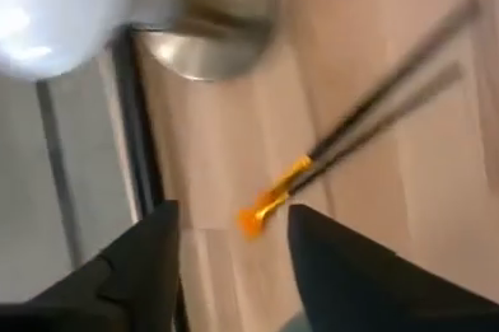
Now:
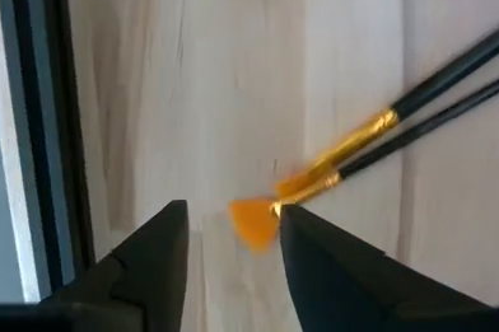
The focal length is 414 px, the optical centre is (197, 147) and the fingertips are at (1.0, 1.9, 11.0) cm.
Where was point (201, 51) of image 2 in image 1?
[213, 133]
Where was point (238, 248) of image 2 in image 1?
[246, 240]
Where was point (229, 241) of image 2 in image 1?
[240, 235]
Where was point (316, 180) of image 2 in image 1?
[278, 197]
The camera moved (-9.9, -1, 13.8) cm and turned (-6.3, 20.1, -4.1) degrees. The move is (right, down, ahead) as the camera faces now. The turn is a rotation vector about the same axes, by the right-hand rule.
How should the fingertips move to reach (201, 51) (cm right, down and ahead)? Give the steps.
In image 1: (213, 133)
Lens distortion: small
With the camera's turn undone = (213, 133) rotated by (6.3, -20.1, 4.1) degrees = (66, 81)
Parallax in x = 66 - 201 = -135 px
Pixels from centre = 66 - 197 = -131 px
Depth = (focal length * move right - pixels from centre * move ahead) / parallax = (414 * (-9.9) - (-131) * 13.8) / (-135) = (-4098.6 - (-1807.8)) / (-135) = -2290.8 / (-135) = 17.0 cm
Right of the camera = (x - centre x) * depth / focal length = (201 - 197) * 17.0 / 414 = 0.2 cm
Down from the camera = (y - centre y) * depth / focal length = (51 - 147) * 17.0 / 414 = -3.9 cm
Offset = (right, down, depth) - fingertips = (0.2, -3.9, 17.0) - (1.0, 1.9, 11.0) = (-0.8, -5.8, 6.0) cm
Between the fingers? no
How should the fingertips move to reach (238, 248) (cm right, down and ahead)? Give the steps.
In image 1: (246, 240)
Lens distortion: small
With the camera's turn undone = (246, 240) rotated by (6.3, -20.1, 4.1) degrees = (94, 192)
Parallax in x = 94 - 238 = -144 px
Pixels from centre = 94 - 197 = -103 px
Depth = (focal length * move right - pixels from centre * move ahead) / parallax = (414 * (-9.9) - (-103) * 13.8) / (-144) = (-4098.6 - (-1421.4)) / (-144) = -2677.2 / (-144) = 18.6 cm
Right of the camera = (x - centre x) * depth / focal length = (238 - 197) * 18.6 / 414 = 1.8 cm
Down from the camera = (y - centre y) * depth / focal length = (248 - 147) * 18.6 / 414 = 4.5 cm
Offset = (right, down, depth) - fingertips = (1.8, 4.5, 18.6) - (1.0, 1.9, 11.0) = (0.8, 2.6, 7.6) cm
Between the fingers? no
